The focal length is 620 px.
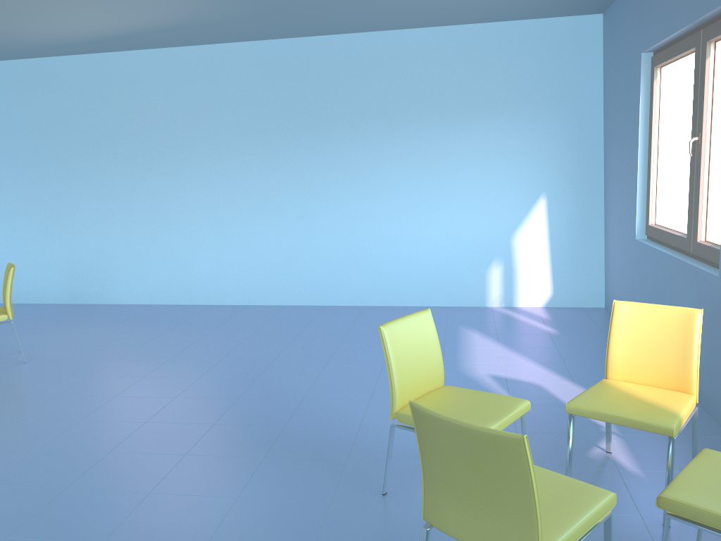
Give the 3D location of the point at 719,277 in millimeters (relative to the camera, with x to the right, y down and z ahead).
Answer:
(1718, 35, 2990)

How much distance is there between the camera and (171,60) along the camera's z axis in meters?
5.99

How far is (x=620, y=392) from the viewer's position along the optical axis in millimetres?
2502

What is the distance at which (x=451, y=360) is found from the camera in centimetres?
418

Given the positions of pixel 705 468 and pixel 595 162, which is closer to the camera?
pixel 705 468

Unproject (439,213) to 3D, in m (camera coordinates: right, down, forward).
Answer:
(0.71, -0.52, 5.63)

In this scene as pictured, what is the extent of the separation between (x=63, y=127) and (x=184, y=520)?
5.08m

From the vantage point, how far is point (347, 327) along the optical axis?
513cm

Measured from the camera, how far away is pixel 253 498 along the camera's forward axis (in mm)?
2539

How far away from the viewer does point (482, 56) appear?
18.1 feet

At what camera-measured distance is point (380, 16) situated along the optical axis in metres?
5.10

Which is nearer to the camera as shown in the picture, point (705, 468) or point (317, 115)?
point (705, 468)

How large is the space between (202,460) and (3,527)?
81 cm

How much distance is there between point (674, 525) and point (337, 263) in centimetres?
401

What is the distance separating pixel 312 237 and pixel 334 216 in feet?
0.97

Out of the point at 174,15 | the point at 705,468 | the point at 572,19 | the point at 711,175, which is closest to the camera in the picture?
the point at 705,468

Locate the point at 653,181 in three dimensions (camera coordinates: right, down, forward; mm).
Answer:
(1986, -605, 4238)

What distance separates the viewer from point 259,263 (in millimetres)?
6050

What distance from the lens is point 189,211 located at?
20.1ft

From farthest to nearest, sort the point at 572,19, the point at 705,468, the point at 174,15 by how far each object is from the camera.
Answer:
the point at 572,19, the point at 174,15, the point at 705,468

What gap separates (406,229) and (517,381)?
89.6 inches

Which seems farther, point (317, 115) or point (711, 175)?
point (317, 115)

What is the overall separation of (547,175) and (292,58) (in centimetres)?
256
